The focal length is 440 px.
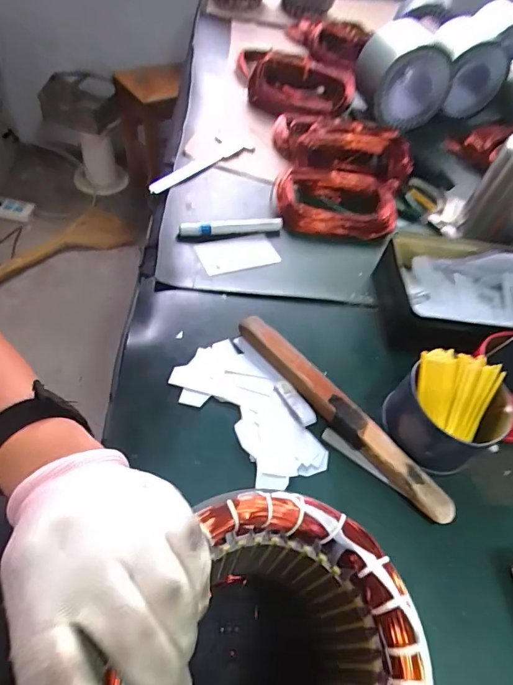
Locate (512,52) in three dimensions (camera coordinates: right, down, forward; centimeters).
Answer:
(51.9, -58.8, 88.9)

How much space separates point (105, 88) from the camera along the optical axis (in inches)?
63.54

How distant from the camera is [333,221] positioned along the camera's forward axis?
644 millimetres

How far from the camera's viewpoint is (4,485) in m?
0.26

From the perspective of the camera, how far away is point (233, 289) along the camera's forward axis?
1.786ft

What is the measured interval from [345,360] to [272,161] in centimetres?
38.1

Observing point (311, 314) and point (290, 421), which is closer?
point (290, 421)

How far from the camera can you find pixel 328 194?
2.273 feet

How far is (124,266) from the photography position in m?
1.57

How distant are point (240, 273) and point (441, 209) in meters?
0.37

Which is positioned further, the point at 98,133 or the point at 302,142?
the point at 98,133

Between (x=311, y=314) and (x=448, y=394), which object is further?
(x=311, y=314)

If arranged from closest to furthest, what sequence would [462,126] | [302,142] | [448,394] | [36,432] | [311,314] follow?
1. [36,432]
2. [448,394]
3. [311,314]
4. [302,142]
5. [462,126]

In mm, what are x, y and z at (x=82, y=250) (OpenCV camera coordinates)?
(-647, -343, 1626)

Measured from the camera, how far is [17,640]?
0.531 feet

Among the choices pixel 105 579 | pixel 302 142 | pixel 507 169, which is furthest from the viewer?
pixel 302 142

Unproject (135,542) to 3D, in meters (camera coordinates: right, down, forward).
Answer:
(-0.051, 0.085, 0.186)

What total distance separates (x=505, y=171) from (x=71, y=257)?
4.570 ft

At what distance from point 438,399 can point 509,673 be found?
0.23 m

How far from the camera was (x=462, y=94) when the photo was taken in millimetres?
896

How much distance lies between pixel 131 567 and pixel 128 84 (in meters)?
1.71

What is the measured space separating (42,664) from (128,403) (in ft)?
0.98

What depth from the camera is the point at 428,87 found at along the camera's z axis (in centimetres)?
85.0
